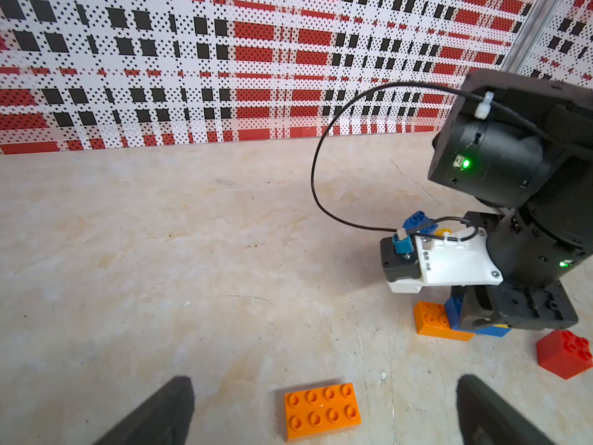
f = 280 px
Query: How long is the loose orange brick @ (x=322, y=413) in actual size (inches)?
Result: 2.5 inches
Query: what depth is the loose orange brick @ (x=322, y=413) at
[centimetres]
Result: 23.3 centimetres
